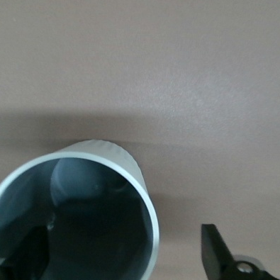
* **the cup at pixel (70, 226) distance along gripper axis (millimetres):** 37
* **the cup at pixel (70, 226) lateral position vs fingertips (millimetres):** left 42
